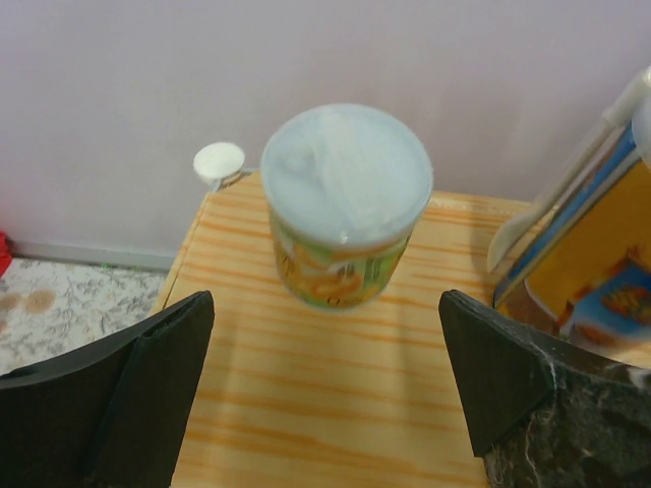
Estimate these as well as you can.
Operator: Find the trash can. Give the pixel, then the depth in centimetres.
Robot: not found
